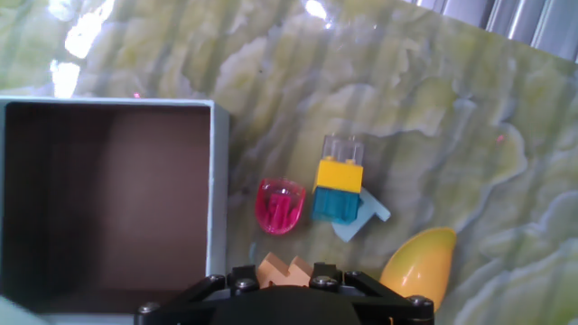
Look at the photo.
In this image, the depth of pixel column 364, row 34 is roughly 33.1 cm.
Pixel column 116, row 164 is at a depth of 32.9 cm.
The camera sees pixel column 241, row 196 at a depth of 33.1 cm.
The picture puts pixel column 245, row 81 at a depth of 33.1 cm.
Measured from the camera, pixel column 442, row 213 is 33.1 cm away.
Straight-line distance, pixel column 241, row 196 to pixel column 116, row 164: 10.4 cm.
